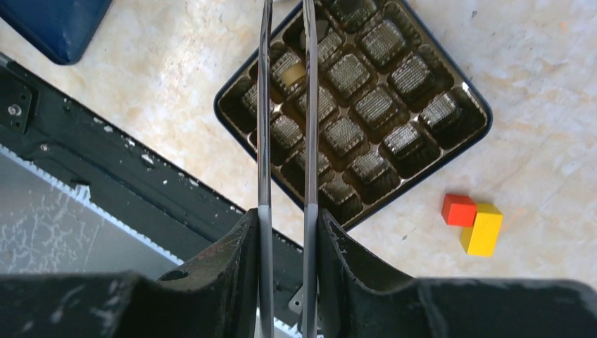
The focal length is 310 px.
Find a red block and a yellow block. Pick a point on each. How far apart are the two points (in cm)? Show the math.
Red block: at (459, 210), depth ≈ 30.9 cm
Yellow block: at (479, 236), depth ≈ 31.3 cm
Gap across the image ≈ 3.6 cm
Depth gap = 31.3 − 30.9 = 0.4 cm
Straight-line distance = √(gap across the image² + depth gap²) = √(3.6² + 0.4²) = 3.6 cm
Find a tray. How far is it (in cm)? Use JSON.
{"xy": [405, 112], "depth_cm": 28.2}
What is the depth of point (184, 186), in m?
0.39
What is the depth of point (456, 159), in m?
0.32
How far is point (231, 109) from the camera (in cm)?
30.4
